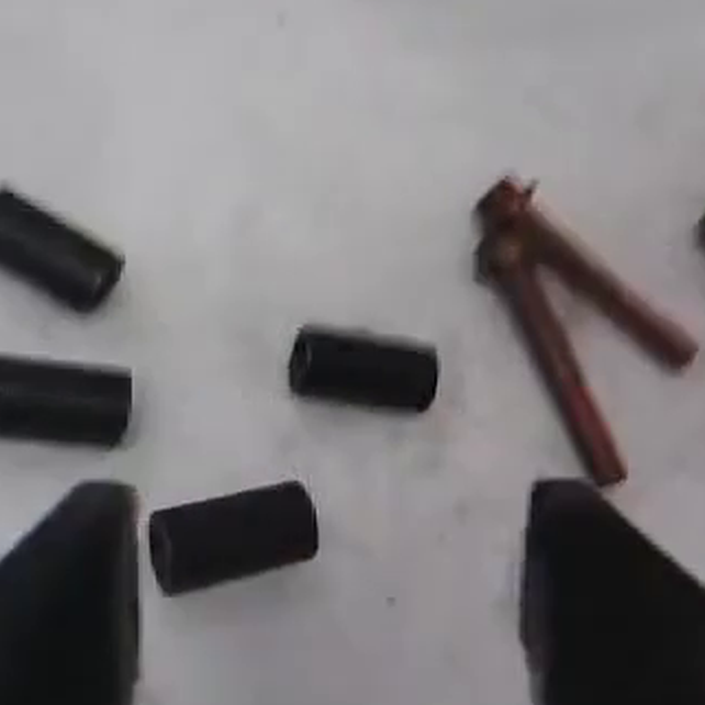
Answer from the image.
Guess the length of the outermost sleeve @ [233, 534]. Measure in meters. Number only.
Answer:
0.035
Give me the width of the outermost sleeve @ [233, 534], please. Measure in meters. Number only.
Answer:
0.018
